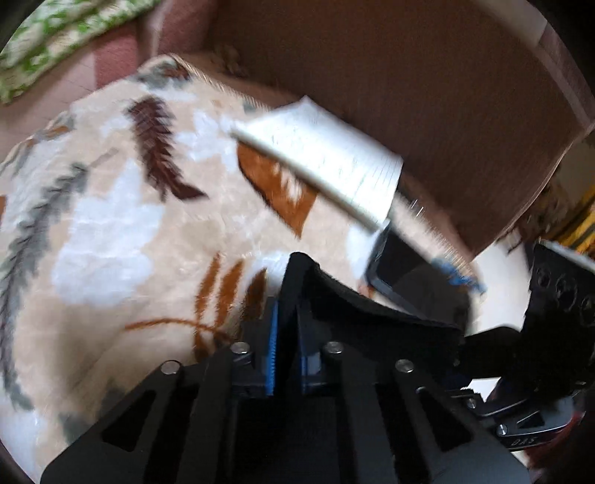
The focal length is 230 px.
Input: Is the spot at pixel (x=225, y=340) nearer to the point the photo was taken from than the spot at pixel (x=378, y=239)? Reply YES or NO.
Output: YES
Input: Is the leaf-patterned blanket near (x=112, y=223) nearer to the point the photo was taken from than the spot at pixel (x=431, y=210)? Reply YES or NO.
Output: YES
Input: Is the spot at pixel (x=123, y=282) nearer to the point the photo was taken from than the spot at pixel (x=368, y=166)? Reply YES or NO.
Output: YES
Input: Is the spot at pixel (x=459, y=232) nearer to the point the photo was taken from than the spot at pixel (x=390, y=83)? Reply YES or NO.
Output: NO
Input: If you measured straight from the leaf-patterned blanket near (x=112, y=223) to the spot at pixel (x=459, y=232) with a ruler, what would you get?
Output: 45.6 centimeters
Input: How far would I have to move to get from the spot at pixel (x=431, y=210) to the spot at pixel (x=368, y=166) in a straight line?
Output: 12.6 centimeters
